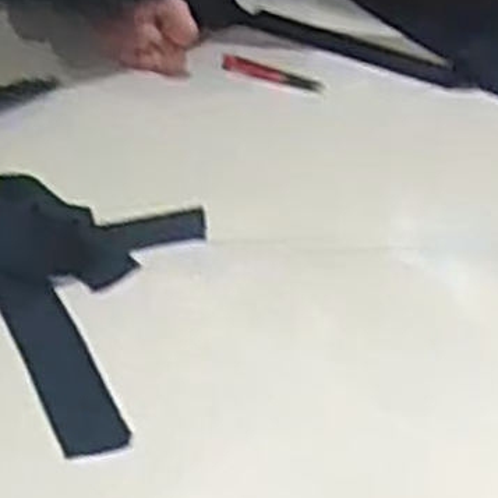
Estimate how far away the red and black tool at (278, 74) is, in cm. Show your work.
Opposite edges: (221, 60), (322, 88)
Physical size parallel to the image plane: about 10.5 cm
Apparent size = sqrt((322 - 221)^2 + (88 - 60)^2) = 105 px
Focal length: about 1060 px
Depth = focal length * physical size / apparent size = 1060 * 10.5 / 105 = 106.0 cm
